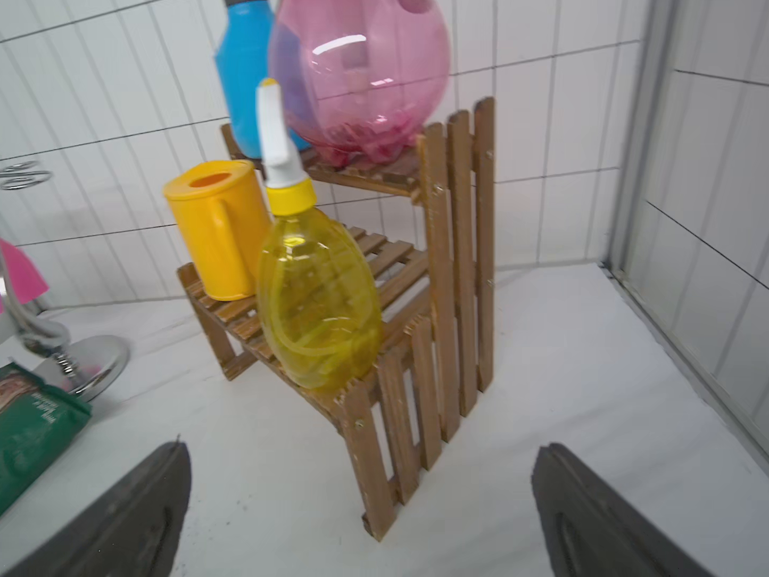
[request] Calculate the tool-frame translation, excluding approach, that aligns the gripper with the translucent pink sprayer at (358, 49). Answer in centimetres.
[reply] 0.5 cm to the left, then 9.8 cm up.
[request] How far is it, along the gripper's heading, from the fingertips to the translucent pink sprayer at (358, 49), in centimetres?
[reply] Around 21.2 cm.
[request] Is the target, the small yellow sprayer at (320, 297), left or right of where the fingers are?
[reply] Left.
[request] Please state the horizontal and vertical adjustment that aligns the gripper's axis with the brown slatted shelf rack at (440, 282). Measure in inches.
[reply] 2.4 in to the right, then 2.2 in down.
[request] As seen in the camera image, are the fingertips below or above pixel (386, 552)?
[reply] Above.
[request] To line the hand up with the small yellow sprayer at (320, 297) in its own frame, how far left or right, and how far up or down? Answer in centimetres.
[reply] 3.0 cm to the left, then 4.2 cm down.
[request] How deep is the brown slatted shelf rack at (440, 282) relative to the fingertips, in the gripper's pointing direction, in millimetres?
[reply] Around 186 mm.
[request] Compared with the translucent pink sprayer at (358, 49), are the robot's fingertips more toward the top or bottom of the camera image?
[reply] Bottom.
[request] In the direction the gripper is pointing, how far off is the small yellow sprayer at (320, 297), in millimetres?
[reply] Around 142 mm.
